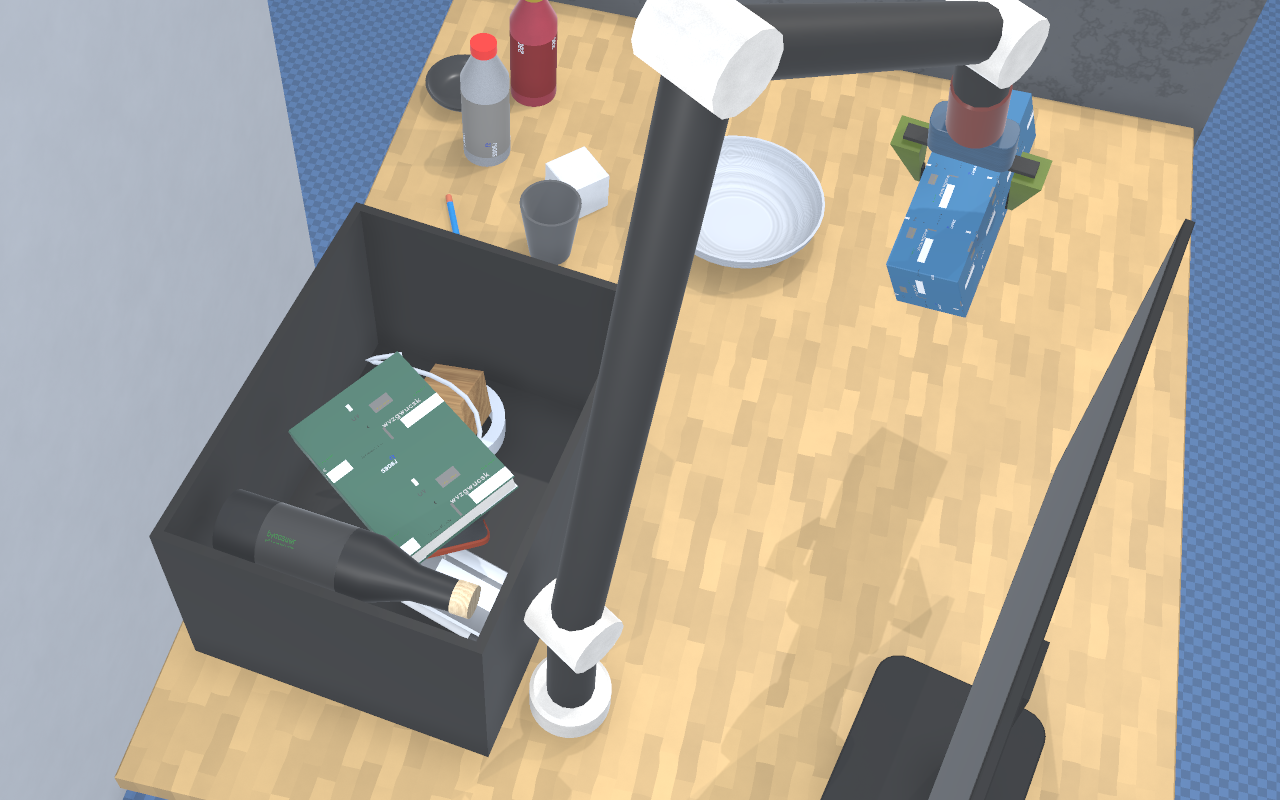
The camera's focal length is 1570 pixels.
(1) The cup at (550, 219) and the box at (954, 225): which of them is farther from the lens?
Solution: cup
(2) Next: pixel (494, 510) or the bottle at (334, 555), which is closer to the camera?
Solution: bottle at (334, 555)
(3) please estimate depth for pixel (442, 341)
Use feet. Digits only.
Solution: 5.4
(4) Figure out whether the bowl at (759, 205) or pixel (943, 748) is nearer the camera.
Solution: pixel (943, 748)
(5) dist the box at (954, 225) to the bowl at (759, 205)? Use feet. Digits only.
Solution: 1.7
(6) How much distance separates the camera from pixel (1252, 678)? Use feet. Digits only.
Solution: 8.2
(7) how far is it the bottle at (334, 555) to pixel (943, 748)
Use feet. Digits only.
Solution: 1.9
